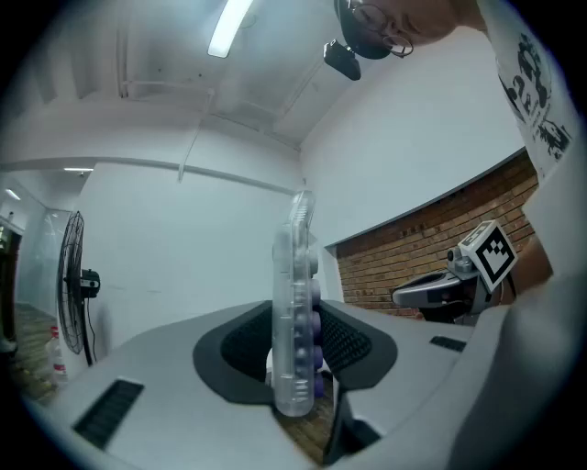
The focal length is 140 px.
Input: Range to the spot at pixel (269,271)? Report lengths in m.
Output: around 1.30 m
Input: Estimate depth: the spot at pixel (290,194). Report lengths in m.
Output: around 1.80 m
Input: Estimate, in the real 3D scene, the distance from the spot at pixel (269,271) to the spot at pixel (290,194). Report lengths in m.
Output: around 1.04 m
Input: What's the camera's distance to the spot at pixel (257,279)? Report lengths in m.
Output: around 1.21 m
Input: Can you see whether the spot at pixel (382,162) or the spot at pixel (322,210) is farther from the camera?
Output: the spot at pixel (322,210)
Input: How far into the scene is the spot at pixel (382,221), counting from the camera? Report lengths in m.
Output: around 1.07 m
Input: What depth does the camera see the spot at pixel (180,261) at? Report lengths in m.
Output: around 0.92 m
